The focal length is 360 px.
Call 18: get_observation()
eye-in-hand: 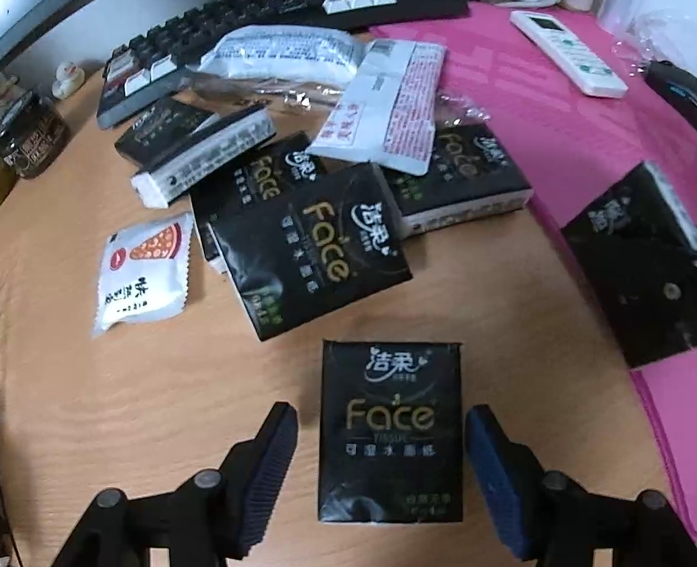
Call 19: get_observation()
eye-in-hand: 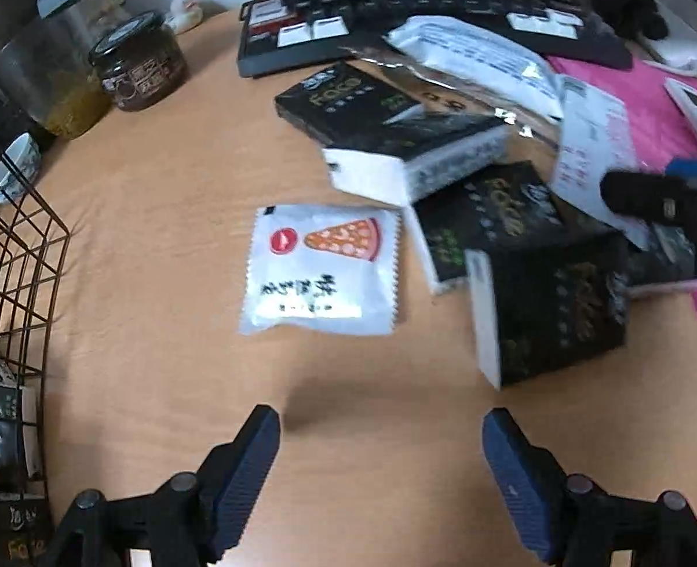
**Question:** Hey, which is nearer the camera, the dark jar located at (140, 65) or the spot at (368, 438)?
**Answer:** It's the spot at (368, 438).

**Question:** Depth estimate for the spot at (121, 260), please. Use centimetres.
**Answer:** Estimated at 16.5cm.

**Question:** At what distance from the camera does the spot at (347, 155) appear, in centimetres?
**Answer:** The depth is 12.8cm.

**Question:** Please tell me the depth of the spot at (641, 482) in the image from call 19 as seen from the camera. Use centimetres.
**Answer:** It's 9.7cm away.

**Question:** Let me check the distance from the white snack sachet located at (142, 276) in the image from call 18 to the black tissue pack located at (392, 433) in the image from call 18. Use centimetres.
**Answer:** 13.5cm

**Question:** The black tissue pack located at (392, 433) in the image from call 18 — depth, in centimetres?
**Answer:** It's 10.5cm away.

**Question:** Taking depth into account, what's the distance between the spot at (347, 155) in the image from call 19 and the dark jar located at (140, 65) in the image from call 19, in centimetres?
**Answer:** roughly 19.6cm

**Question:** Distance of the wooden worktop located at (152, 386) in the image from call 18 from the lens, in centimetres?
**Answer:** 13.9cm from the camera.

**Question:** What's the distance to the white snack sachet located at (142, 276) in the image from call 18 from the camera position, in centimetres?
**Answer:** 15.4cm from the camera.

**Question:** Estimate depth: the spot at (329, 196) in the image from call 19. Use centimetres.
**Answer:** Roughly 16.4cm from the viewpoint.

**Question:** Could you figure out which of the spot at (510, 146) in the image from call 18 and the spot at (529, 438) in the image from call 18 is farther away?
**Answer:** The spot at (510, 146) in the image from call 18 lies farther out.

